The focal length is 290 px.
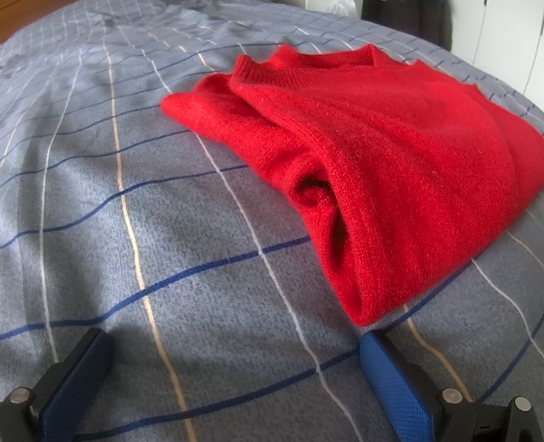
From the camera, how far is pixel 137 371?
76mm

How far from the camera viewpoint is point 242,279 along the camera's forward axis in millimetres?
101

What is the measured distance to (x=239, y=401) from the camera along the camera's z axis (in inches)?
2.82

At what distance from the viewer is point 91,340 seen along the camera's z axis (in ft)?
0.246

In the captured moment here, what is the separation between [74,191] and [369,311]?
0.487ft

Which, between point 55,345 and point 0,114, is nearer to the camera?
point 55,345

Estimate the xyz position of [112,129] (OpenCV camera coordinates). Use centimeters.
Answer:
(-10.9, -6.8, 18.0)

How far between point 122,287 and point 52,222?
0.062 meters

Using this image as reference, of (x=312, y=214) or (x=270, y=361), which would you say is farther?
(x=312, y=214)

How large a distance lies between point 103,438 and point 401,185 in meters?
0.136

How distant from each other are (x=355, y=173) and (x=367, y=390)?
0.244 feet

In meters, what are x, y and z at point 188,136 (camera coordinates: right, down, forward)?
(-0.050, -0.052, 0.172)

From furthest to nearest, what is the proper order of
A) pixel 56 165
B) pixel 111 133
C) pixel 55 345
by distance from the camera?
1. pixel 111 133
2. pixel 56 165
3. pixel 55 345

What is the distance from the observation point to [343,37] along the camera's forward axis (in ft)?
1.391

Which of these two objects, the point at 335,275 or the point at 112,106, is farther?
the point at 112,106

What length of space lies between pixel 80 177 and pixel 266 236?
0.351 feet

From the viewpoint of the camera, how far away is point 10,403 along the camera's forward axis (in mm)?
42

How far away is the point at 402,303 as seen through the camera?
0.322 feet

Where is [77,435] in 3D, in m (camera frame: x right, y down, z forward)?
(-0.058, 0.065, 0.057)

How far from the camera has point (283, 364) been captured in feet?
0.269

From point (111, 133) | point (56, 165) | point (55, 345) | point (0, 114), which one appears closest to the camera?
point (55, 345)

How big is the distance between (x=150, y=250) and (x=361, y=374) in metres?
0.089

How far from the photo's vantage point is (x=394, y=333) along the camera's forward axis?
3.74 inches
